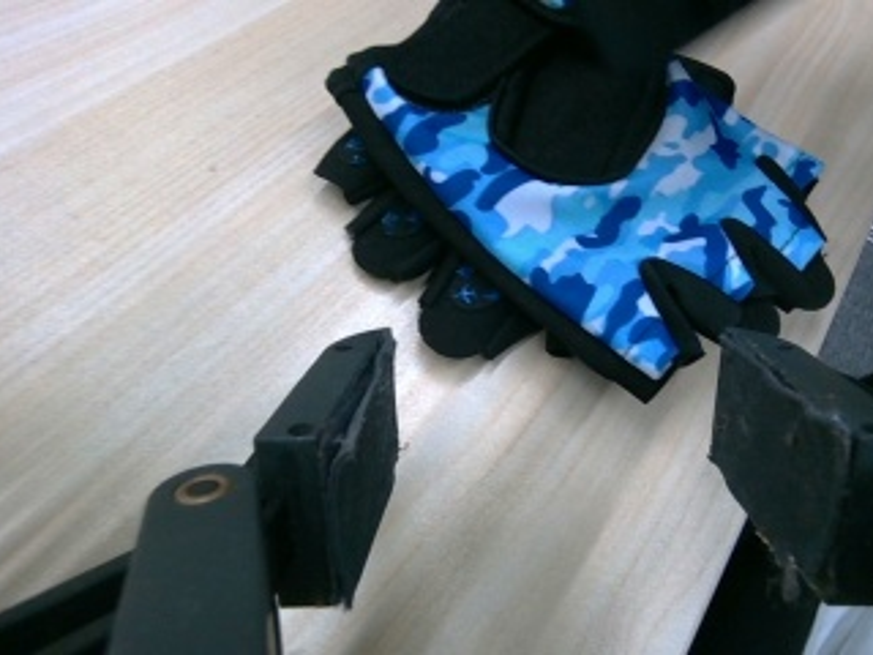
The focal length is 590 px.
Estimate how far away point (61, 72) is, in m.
0.159
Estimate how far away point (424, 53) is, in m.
0.147
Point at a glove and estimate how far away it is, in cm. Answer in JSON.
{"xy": [639, 257], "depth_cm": 13.6}
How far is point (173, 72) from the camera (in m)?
0.165
